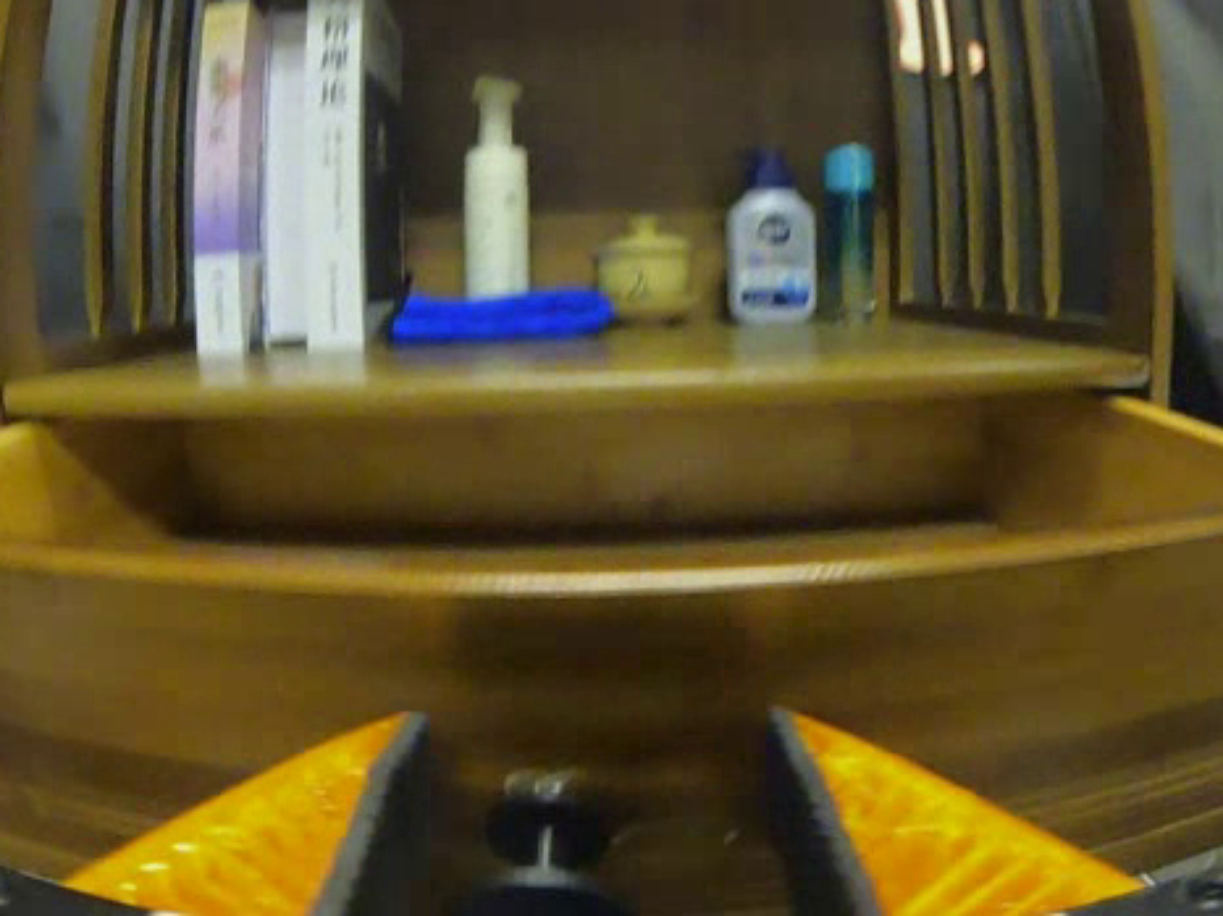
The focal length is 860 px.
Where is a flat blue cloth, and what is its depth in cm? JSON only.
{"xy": [499, 318], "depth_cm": 51.3}
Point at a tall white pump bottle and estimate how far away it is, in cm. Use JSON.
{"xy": [492, 190], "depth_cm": 55.9}
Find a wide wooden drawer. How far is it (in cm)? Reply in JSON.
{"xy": [602, 670], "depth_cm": 16.3}
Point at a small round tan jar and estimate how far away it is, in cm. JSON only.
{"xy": [646, 269], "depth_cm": 58.0}
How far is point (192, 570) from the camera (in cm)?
16.1
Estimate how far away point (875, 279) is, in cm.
66.3
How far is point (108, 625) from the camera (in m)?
0.162
